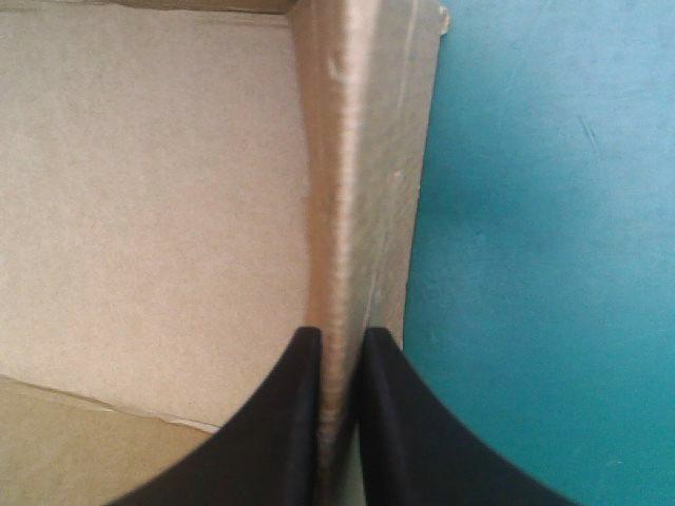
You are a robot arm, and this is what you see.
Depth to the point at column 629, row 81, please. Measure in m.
around 0.159 m
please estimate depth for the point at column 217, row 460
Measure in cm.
around 6.9 cm
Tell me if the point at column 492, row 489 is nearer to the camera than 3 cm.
no
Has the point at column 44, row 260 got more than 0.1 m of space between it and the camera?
yes
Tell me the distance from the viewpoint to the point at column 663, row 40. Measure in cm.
around 15.3 cm
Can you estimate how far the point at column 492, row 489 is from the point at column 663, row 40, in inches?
around 5.8 in
